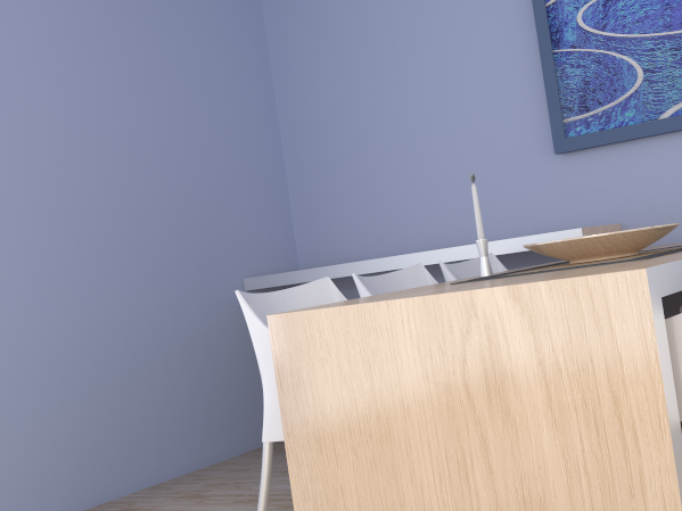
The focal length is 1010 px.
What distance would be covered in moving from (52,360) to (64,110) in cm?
105

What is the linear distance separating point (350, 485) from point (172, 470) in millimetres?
2273

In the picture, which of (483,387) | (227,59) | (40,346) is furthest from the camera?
(227,59)

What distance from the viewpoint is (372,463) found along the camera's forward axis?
2430 mm

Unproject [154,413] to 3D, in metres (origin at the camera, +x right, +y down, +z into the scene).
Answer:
(-0.82, 0.70, 4.53)

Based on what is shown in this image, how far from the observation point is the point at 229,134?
5.16 metres

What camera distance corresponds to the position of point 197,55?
199 inches

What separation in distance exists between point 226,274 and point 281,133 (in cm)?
93

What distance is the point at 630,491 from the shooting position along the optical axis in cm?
206

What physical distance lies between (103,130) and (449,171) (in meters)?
1.63

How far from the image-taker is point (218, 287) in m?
4.96

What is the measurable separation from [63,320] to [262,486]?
1.69 metres

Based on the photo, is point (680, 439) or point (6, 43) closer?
point (680, 439)

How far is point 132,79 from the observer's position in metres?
4.68

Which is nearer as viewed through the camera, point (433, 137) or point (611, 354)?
point (611, 354)

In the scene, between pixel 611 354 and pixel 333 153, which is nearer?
pixel 611 354

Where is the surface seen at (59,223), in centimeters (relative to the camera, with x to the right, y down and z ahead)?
(-115, -13, 425)

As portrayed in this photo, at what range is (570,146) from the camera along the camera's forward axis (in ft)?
14.6

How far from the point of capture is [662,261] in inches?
90.0

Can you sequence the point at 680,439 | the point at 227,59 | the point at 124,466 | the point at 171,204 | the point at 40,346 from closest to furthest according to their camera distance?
the point at 680,439 < the point at 40,346 < the point at 124,466 < the point at 171,204 < the point at 227,59

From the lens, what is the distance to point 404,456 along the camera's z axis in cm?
238

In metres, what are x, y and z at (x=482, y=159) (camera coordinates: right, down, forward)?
(0.68, -0.46, 4.80)

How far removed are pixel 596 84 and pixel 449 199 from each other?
37.0 inches
